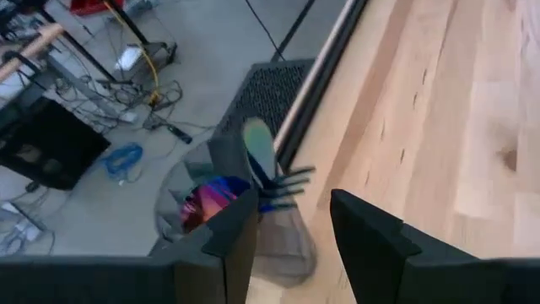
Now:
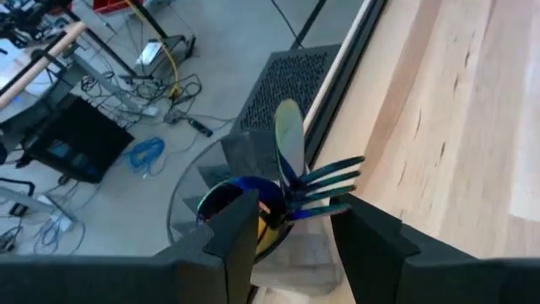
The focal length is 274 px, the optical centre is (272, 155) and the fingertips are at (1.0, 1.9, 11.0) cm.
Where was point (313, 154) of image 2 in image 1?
[289, 158]
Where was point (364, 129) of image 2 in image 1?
[335, 137]
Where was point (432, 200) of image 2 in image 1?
[392, 200]
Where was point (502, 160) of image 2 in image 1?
[451, 165]
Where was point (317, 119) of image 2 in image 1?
[293, 128]
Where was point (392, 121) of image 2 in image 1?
[360, 129]
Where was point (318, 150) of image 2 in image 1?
[294, 155]
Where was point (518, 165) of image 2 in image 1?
[463, 169]
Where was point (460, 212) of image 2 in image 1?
[414, 211]
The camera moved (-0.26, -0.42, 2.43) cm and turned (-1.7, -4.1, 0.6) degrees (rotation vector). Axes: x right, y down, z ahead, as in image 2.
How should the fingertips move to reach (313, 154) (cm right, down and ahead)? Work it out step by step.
Match in image 1: (289, 158)
Lens distortion: small
Without the rotation = (289, 158) rotated by (1.7, 4.1, -0.6) degrees = (309, 150)
Shift in x = 309 - 313 = -4 px, too small to triangulate
Estimated depth ≈ 33.4 cm
Right of the camera = (x - centre x) * depth / focal length = (313 - 272) * 33.4 / 274 = 5.0 cm
Down from the camera = (y - centre y) * depth / focal length = (154 - 155) * 33.4 / 274 = -0.1 cm
From the fingertips = (right, down, depth) - fingertips = (5.0, -0.1, 33.4) - (1.0, 1.9, 11.0) = (4.0, -2.0, 22.4) cm
If I closed now, would that point be between the fingertips? no
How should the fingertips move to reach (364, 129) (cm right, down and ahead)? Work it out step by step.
Match in image 1: (335, 137)
Lens distortion: small
Without the rotation = (335, 137) rotated by (1.7, 4.1, -0.6) degrees = (356, 128)
Shift in x = 356 - 364 = -8 px, too small to triangulate
Estimated depth ≈ 32.9 cm
Right of the camera ≈ 11.2 cm
Down from the camera ≈ -3.1 cm
From the fingertips = (right, down, depth) - fingertips = (11.2, -3.1, 32.9) - (1.0, 1.9, 11.0) = (10.2, -5.0, 21.9) cm
If I closed now, would that point be between the fingertips? no
